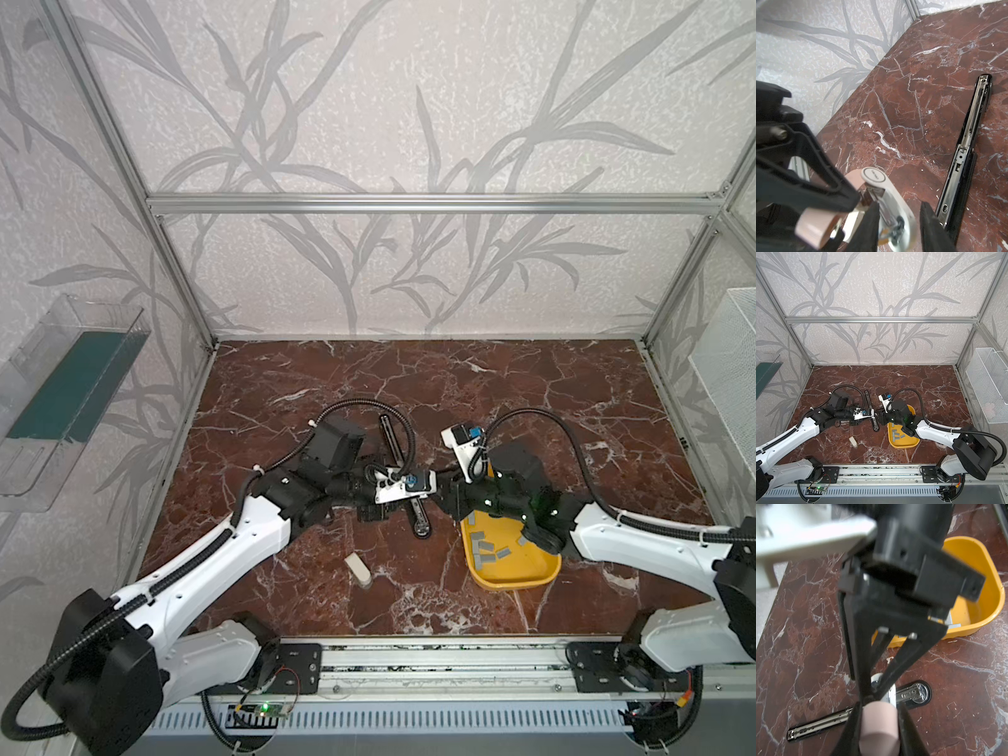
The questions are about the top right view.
left/right shift for the small pink-and-white plastic stapler at (874, 177) - left: 0.7 inches
end effector to the small pink-and-white plastic stapler at (874, 177) axial - 1.0 inches
